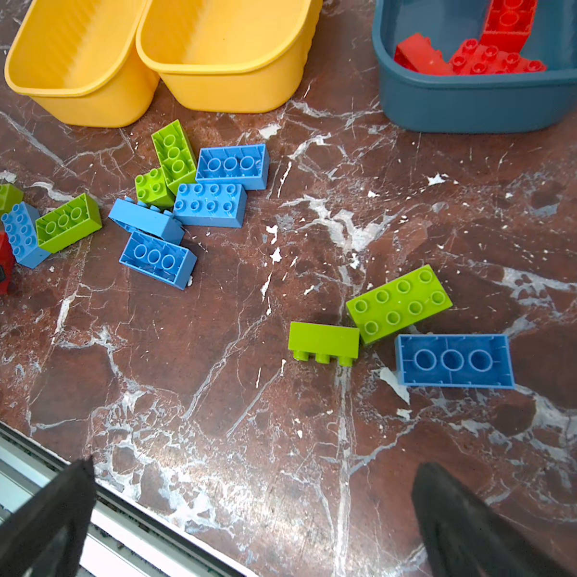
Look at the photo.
The blue lego at pixel x=208, y=205 and the green brick at pixel x=413, y=297: which one is farther from the gripper's fingertips?

the blue lego

Taking the blue brick at pixel x=436, y=359 as the reference point, is the blue lego at pixel x=208, y=205 to the right or to the left in the picture?

left

Using the blue brick at pixel x=436, y=359 as the anchor, which vertical direction in the image is the blue lego at pixel x=208, y=205? Answer up or down.

up

